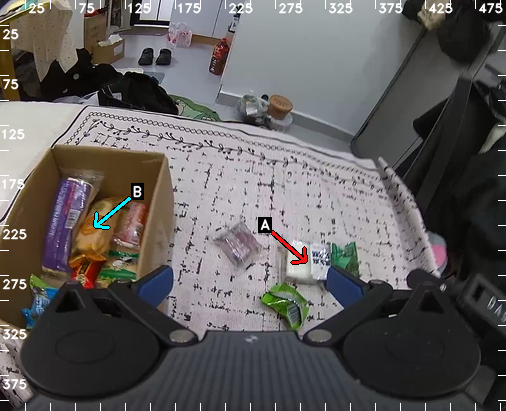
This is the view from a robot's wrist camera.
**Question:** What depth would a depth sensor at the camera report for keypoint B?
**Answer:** 20.6 cm

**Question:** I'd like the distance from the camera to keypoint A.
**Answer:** 27.0 cm

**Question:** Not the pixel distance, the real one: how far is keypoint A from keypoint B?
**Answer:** 24.0 cm

